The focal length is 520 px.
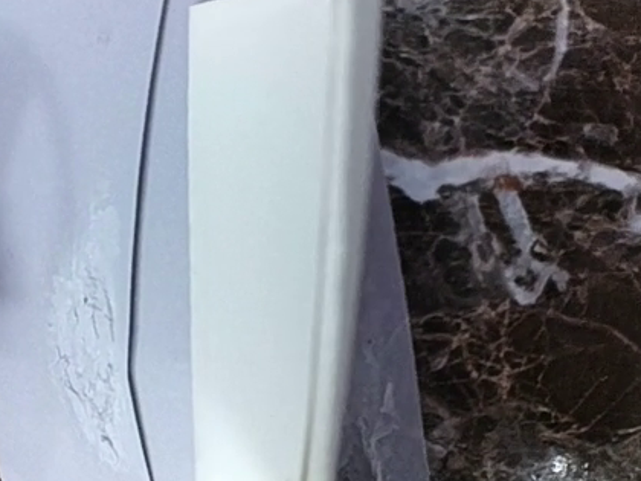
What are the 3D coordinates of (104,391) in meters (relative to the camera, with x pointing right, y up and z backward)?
(-0.059, -0.042, -0.132)

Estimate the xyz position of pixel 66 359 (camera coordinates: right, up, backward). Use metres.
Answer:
(-0.073, -0.034, -0.136)

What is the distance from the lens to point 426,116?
0.282ft

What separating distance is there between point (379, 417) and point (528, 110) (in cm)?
6.2

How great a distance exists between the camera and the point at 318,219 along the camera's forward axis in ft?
0.304

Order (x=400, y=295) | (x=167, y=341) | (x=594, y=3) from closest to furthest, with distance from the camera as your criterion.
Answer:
(x=594, y=3) < (x=400, y=295) < (x=167, y=341)

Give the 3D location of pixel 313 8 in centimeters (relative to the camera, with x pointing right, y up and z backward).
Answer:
(-0.1, 4.1, -8.5)

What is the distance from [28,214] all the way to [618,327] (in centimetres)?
14.3

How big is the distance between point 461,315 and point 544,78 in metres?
0.043

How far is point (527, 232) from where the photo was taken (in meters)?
0.084

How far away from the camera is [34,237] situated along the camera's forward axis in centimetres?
12.9

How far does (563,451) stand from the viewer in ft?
0.292

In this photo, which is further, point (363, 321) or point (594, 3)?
point (363, 321)

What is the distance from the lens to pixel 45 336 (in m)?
0.137

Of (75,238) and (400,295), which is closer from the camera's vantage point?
(400,295)

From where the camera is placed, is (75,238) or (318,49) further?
(75,238)

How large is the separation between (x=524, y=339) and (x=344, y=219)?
39 millimetres

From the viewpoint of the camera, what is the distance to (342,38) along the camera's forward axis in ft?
0.274

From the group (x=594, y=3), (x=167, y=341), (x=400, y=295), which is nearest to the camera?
(x=594, y=3)

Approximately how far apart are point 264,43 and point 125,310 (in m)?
0.072

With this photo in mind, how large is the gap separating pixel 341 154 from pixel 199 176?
1.28 inches

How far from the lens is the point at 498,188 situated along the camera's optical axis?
84 millimetres

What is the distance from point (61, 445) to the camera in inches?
5.84
